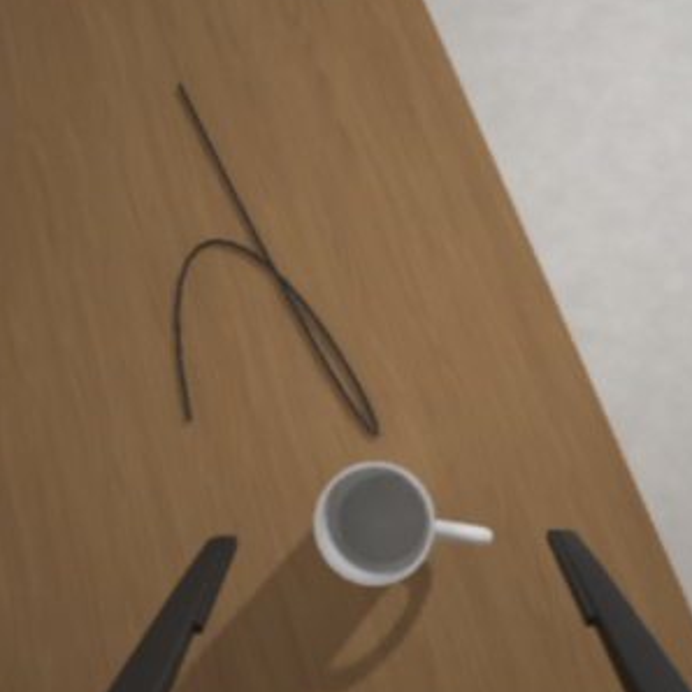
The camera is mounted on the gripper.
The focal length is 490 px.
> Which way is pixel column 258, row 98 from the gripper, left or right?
That's left.
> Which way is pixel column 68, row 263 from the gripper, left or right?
That's left.
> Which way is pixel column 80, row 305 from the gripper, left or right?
That's left.
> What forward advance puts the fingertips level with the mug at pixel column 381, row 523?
0.143 m ahead.
